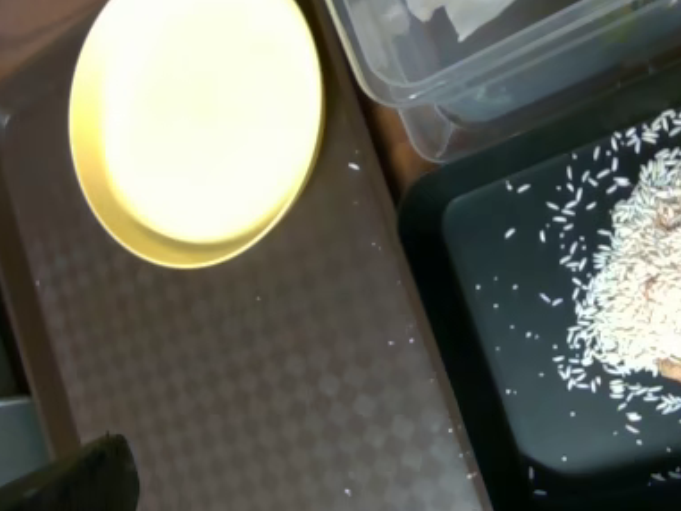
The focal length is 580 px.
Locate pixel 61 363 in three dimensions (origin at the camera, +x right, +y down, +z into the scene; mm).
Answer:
(-196, 78, 437)

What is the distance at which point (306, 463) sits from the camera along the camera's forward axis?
1.137ft

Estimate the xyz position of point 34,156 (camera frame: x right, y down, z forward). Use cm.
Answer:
(-21.5, -7.0, 44.5)

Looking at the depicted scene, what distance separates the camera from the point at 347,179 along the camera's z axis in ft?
1.09

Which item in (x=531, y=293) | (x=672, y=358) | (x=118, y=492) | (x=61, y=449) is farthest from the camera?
(x=61, y=449)

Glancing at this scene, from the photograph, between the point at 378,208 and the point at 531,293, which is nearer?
the point at 531,293

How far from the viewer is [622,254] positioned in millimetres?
263

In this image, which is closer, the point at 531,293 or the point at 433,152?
the point at 531,293

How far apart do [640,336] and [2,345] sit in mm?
430

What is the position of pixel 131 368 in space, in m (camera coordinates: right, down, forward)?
(-0.138, 0.077, 0.408)

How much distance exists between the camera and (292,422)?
0.35m

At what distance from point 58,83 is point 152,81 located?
3.46 inches

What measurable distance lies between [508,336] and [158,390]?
237 millimetres

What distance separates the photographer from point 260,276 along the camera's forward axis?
1.179 ft

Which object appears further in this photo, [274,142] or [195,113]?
[195,113]

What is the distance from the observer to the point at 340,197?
1.094ft

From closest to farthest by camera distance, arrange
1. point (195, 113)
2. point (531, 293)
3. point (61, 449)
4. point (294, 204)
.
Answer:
point (531, 293)
point (294, 204)
point (195, 113)
point (61, 449)

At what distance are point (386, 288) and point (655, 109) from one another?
0.531 feet

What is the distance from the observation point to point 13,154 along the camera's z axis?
0.46 metres

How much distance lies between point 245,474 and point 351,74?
0.25 metres

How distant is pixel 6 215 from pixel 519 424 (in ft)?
1.29

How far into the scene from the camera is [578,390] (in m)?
0.27

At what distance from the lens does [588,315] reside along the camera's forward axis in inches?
10.67
